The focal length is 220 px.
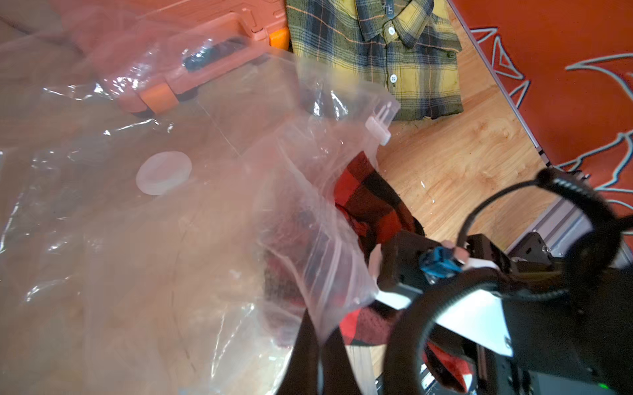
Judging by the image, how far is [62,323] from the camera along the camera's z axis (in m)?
0.259

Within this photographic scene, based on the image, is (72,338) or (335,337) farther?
(72,338)

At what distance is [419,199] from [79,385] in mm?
505

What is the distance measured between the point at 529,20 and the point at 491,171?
0.312 metres

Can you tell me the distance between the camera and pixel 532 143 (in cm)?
47.8

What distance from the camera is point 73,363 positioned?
25.7 cm

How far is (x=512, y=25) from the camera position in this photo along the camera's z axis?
0.476m

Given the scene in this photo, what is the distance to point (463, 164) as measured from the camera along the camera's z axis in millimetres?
427

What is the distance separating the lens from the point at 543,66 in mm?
467

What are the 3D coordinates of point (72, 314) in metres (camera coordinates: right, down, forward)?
(-0.281, 0.127, 0.261)

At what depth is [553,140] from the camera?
20.12 inches

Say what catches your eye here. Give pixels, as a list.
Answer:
- vacuum bag (152, 247)

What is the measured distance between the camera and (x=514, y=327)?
0.126 m

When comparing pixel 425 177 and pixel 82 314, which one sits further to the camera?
pixel 425 177

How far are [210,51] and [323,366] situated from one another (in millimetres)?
347

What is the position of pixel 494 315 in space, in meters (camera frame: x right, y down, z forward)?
(0.103, 0.064, 0.129)

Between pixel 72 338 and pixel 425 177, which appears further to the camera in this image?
pixel 425 177

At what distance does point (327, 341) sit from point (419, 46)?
47.5cm
